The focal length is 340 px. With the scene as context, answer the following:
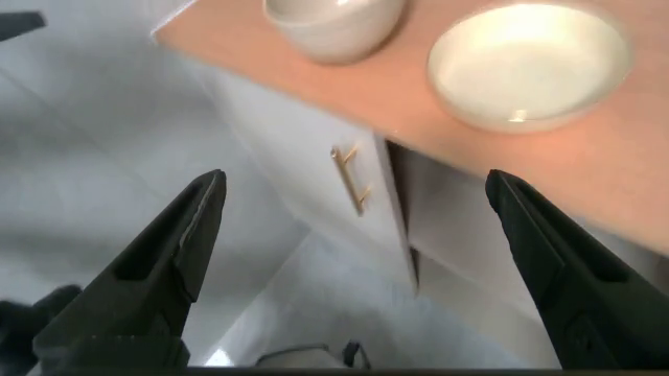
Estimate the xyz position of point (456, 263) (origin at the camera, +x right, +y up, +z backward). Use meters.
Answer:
(0.202, -0.125, -0.562)

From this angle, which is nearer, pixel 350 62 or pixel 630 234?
pixel 630 234

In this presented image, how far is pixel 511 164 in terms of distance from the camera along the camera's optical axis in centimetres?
23.3

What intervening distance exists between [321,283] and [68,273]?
635 millimetres

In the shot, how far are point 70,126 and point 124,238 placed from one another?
27.7 centimetres

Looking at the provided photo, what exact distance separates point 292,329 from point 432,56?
3.013 feet

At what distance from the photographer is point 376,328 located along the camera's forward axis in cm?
94.5

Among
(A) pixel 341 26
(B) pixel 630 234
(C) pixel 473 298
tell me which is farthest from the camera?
(C) pixel 473 298

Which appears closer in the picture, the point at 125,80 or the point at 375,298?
the point at 125,80

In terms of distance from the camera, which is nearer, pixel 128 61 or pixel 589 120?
pixel 589 120

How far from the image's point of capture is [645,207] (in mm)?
198

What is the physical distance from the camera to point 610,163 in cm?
21.8

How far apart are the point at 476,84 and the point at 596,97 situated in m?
0.083

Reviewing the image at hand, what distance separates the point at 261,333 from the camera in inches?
40.74

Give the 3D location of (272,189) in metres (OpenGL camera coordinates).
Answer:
(-0.168, -0.005, -0.951)

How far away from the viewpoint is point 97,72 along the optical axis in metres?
0.498

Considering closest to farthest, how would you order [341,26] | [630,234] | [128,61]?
[630,234]
[341,26]
[128,61]

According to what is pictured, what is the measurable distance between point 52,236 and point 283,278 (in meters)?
0.640

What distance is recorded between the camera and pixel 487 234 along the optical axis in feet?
1.874

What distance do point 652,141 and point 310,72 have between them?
10.64 inches

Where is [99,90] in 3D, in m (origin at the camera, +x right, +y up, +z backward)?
(-0.350, 0.147, -0.511)

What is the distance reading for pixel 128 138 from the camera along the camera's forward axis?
57.8 centimetres

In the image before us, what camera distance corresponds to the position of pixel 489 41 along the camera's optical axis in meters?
0.301
